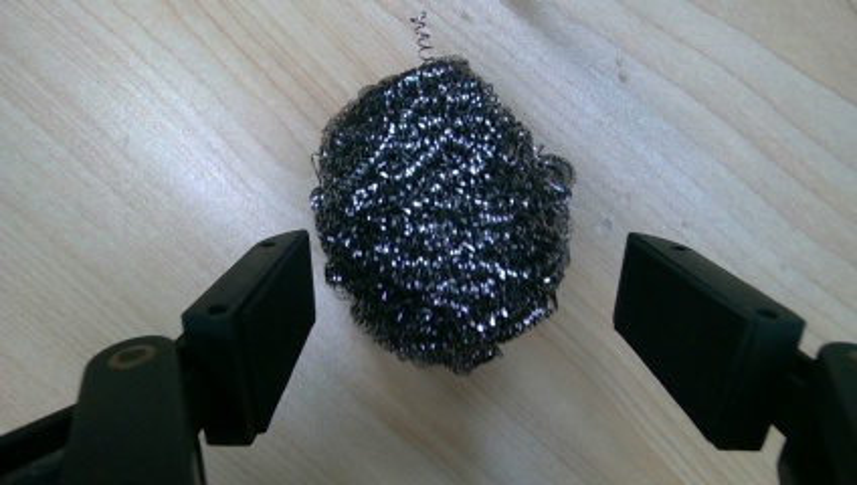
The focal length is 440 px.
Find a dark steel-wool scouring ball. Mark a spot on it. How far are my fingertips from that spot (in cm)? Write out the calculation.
Where the fingertips would meet: pixel (462, 267), depth ≈ 11.2 cm
Dark steel-wool scouring ball: pixel (441, 197), depth ≈ 8.2 cm
Ahead = object depth − fingertip depth = 8.2 − 11.2 = -3.0 cm
Right of the fingertips ≈ -0.6 cm
Down from the fingertips ≈ -1.5 cm
Distance = √(ahead² + right² + down²) = √((-3.0)² + (-0.6)² + (-1.5)²) = 3.4 cm
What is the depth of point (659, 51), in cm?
12.3
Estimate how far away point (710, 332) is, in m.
0.070
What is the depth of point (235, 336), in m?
0.064
